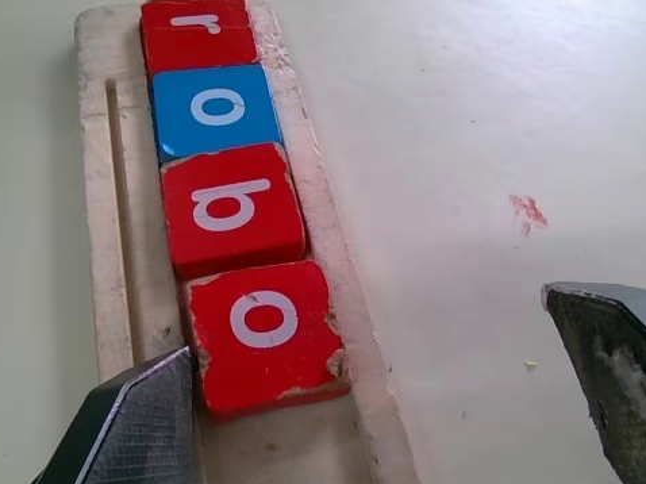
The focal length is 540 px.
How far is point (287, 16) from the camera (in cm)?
17.7
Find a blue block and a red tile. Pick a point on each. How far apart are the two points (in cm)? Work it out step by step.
Blue block: at (208, 110), depth ≈ 13.5 cm
Red tile: at (199, 30), depth ≈ 14.8 cm
Gap across the image ≈ 2.8 cm
Depth gap = 14.8 - 13.5 = 1.3 cm
Straight-line distance = √(gap across the image² + depth gap²) = √(2.8² + 1.3²) = 3.1 cm
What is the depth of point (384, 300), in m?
0.134
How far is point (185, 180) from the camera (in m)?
0.124
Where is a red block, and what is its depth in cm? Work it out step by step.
Position in the image: (270, 353)
Edge pixels: (253, 267), (281, 406)
Size in pixels = √((281 - 253)² + (406 - 267)²) = 142 px
Real size ≈ 3.0 cm
Depth = focal length · real size / size in pixels = 540 · 3.0 / 142 = 11.4 cm
